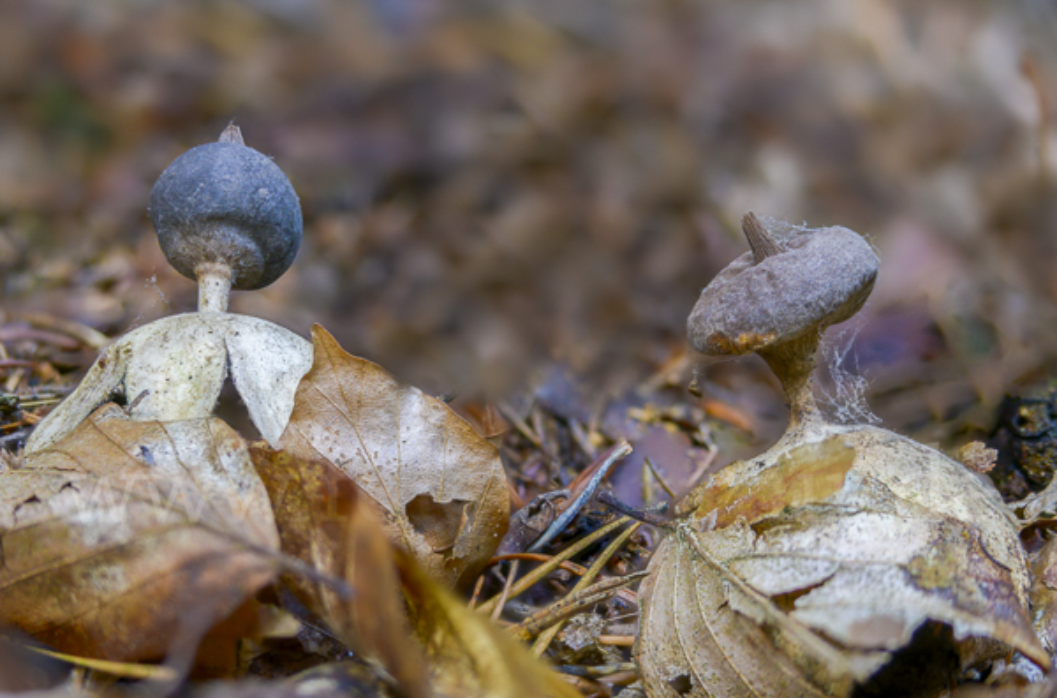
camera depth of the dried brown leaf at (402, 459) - 5.2 inches
